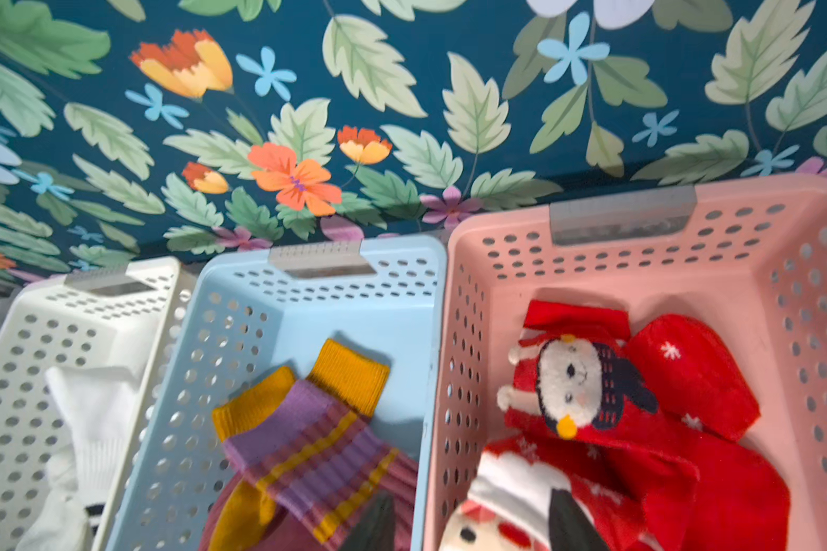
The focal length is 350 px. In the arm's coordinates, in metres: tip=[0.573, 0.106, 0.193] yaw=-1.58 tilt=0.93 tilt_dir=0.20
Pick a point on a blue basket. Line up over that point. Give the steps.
Blue basket: pixel (358, 293)
Where the gripper would land: (512, 498)
Gap right in the picture: about -0.129 m
Gap up in the picture: about 0.144 m
Picture right, in the arm's axes = (cos(yaw), sin(yaw)) = (cos(-1.58), sin(-1.58)) = (-0.009, -1.000)
Picture up, in the arm's axes = (-sin(yaw), cos(yaw)) = (1.000, -0.009)
Move = gap right * picture right + gap up * picture up = -0.129 * (-0.009, -1.000) + 0.144 * (1.000, -0.009) = (0.145, 0.128) m
Goal = tip + move = (0.573, 0.106) + (0.145, 0.128) = (0.718, 0.234) m
Length of the move = sqrt(0.145^2 + 0.128^2) = 0.193 m
Lined up to begin with (within 0.02 m)? 0.193 >= 0.02, so no
